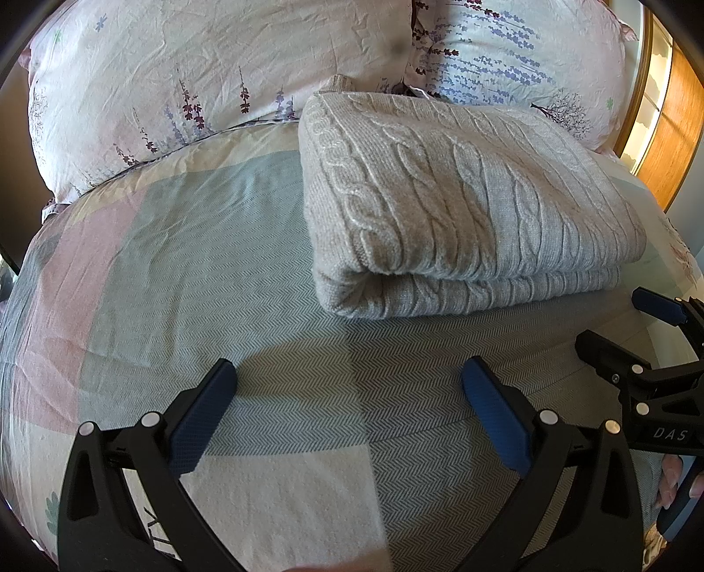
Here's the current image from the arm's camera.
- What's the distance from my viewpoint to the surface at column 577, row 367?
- 3.9 in.
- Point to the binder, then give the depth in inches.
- No binder in this image.
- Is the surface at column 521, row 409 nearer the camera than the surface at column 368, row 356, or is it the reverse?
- The surface at column 521, row 409.
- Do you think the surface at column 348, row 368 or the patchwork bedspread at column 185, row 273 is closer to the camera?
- The surface at column 348, row 368.
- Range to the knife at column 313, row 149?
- Not in view.
